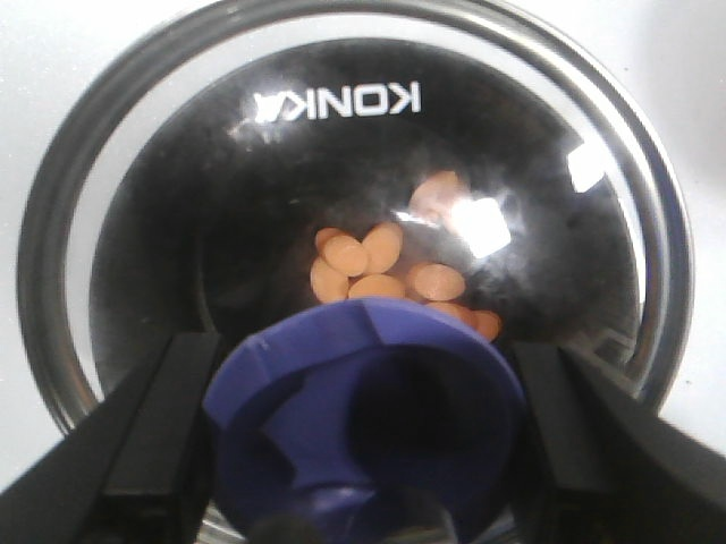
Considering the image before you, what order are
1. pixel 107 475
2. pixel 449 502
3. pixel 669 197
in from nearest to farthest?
pixel 107 475 < pixel 449 502 < pixel 669 197

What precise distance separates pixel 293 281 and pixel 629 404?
177 millimetres

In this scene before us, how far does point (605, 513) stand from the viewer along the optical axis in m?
0.077

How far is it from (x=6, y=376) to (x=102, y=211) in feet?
0.405

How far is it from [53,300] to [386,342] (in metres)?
0.141

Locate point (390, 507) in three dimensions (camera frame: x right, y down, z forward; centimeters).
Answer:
(0.4, 4.0, 8.6)

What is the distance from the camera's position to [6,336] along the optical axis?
0.860 feet

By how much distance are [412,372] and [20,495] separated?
5.4 cm

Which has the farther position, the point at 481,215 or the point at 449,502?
the point at 481,215

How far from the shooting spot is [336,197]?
0.779 ft

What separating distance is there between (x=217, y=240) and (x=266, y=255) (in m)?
0.022

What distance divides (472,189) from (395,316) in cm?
15.4

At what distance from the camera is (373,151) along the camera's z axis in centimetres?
22.7

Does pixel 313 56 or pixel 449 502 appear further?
pixel 313 56

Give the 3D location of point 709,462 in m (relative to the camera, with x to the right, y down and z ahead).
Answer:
(0.043, 0.027, 0.070)

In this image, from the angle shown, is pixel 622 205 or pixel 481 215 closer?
pixel 622 205

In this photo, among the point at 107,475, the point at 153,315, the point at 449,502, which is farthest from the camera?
the point at 153,315

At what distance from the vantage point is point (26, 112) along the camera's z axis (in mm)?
249

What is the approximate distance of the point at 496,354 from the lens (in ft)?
0.286

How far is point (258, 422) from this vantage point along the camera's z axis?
0.290ft

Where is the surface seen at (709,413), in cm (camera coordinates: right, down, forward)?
(17.2, 8.3, 27.9)

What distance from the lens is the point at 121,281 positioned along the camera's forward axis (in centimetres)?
20.5

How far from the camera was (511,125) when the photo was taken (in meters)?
0.212
